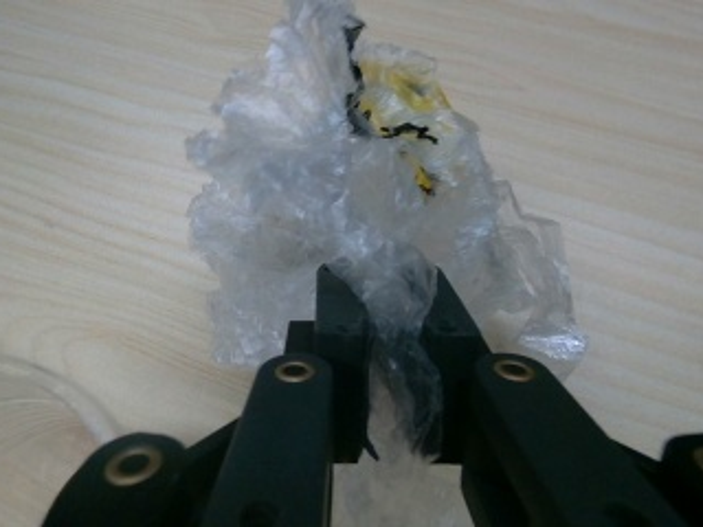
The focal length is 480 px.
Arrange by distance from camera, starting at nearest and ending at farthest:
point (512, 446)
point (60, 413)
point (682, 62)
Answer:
point (512, 446) → point (60, 413) → point (682, 62)

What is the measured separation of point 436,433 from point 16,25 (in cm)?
28.7

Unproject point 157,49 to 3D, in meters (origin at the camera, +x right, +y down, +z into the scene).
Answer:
(-0.094, -0.103, 0.226)

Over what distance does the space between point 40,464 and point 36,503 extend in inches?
0.46

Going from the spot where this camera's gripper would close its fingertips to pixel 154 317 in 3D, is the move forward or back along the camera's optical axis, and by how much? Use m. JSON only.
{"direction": "forward", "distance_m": 0.058}

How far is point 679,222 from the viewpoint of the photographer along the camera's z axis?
18.0cm

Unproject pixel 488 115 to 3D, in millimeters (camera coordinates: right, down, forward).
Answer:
(58, -62, 203)

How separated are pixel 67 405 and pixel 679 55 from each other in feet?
0.932

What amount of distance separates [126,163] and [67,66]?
0.234 ft

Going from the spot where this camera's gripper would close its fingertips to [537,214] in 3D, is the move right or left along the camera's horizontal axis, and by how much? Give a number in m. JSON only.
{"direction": "right", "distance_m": 0.066}

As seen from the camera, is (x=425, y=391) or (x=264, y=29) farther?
(x=264, y=29)

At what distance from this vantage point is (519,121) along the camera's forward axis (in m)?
0.201

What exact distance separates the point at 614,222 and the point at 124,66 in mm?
224

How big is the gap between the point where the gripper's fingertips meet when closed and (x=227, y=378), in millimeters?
75

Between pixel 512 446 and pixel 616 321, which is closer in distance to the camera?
pixel 512 446

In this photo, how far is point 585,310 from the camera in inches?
6.59

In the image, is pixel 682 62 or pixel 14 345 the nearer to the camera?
pixel 14 345

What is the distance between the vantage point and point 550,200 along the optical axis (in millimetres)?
185

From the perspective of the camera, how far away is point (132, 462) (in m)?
0.057

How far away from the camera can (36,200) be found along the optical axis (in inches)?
7.58

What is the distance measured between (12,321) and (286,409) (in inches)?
6.29

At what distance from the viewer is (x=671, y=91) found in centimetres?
20.5

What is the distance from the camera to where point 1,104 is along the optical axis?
21.5cm

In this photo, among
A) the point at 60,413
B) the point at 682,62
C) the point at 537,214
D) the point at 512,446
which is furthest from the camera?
the point at 682,62

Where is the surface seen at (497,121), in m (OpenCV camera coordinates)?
(0.061, -0.059, 0.201)

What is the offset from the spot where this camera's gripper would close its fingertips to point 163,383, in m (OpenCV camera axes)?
(-0.069, 0.035, 0.048)

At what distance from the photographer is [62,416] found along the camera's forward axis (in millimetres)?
157
